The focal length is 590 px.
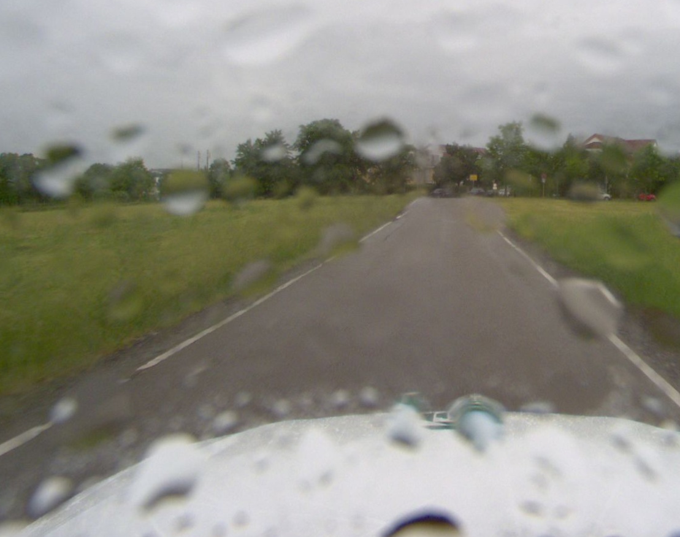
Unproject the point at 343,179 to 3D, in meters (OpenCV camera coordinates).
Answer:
(0.76, -11.35, 77.17)

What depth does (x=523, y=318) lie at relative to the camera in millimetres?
6934

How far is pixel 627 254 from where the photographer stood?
10.7 meters

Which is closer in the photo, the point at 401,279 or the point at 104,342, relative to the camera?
the point at 104,342

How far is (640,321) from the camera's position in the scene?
21.9ft

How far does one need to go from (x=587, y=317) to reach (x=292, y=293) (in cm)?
429

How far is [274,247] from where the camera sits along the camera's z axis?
13.3 metres

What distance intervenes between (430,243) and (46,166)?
71658 mm

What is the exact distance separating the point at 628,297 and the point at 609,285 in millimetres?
830

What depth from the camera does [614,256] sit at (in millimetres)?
9899

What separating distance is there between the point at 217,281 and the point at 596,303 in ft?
18.9

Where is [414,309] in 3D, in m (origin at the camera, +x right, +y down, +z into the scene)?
(0.98, 0.50, 7.61)

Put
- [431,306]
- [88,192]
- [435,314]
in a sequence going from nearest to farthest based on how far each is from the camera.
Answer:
1. [435,314]
2. [431,306]
3. [88,192]

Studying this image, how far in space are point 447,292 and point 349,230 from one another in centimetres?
1145

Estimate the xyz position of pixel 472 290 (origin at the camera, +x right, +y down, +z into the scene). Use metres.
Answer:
(1.98, 0.34, 8.69)

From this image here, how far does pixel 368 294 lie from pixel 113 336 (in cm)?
342

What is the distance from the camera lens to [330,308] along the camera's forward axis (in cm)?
791

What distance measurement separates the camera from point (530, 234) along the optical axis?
695 inches

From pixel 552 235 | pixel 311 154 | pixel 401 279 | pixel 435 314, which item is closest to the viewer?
pixel 435 314

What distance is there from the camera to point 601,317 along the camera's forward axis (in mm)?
6920

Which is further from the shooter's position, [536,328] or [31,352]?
[536,328]

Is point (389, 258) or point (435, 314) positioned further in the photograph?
point (389, 258)

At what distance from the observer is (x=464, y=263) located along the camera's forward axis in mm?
11866
